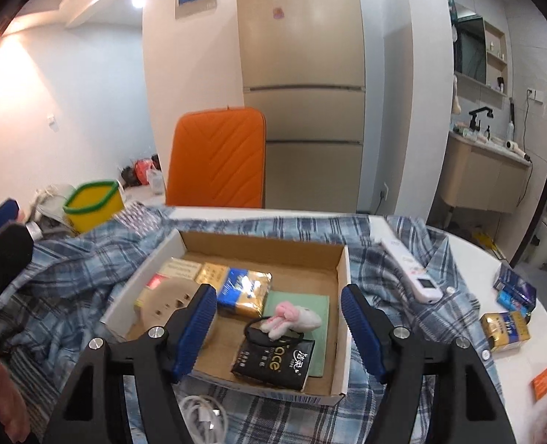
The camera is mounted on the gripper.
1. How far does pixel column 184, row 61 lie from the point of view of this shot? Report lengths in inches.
47 inches.
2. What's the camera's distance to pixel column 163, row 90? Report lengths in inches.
52 inches.
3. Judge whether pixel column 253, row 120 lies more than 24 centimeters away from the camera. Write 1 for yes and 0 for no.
1
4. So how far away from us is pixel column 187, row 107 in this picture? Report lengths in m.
1.39 meters.
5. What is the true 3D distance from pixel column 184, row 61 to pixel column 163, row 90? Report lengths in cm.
27 centimeters.
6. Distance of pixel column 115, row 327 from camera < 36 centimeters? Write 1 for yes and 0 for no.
1
